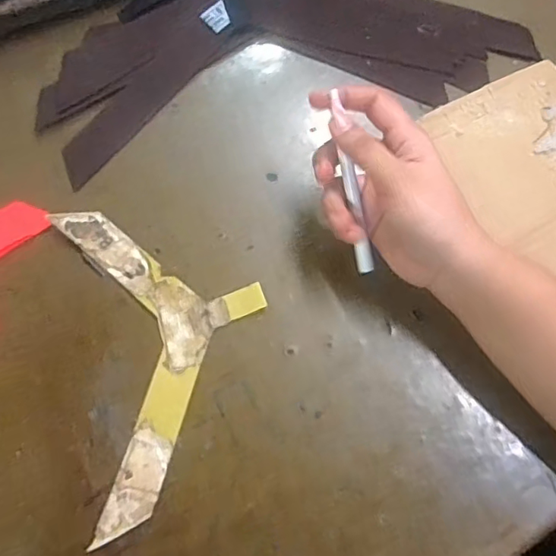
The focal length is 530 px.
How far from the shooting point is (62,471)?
1.090 feet

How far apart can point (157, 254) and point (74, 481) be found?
0.141 metres

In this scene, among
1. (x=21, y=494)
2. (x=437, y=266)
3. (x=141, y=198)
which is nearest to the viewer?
(x=437, y=266)

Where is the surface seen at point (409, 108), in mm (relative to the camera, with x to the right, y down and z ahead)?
(104, -136, 406)

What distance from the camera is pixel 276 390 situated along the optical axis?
34.2 cm

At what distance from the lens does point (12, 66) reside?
1.376ft

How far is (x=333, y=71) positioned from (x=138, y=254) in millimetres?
211

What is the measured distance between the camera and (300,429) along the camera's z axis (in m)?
0.336

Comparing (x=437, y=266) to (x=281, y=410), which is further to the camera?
(x=281, y=410)

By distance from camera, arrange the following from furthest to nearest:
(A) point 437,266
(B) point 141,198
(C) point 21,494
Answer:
1. (B) point 141,198
2. (C) point 21,494
3. (A) point 437,266

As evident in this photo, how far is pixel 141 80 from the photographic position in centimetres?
40.7

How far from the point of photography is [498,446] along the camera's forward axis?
1.083 feet

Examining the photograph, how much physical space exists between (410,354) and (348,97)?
16.5 centimetres

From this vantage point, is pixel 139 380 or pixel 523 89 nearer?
pixel 139 380

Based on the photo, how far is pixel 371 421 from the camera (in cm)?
33.8

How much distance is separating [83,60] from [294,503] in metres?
0.355

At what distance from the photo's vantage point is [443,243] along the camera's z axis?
289 mm

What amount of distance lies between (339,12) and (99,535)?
402 millimetres

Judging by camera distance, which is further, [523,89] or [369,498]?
[523,89]

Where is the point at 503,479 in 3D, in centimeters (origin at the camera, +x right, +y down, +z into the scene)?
(12.9, 11.2, 32.6)

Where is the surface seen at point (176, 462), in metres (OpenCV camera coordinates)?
(-0.058, 0.103, 0.330)

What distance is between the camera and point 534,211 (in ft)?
1.237

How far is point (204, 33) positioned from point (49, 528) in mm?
355
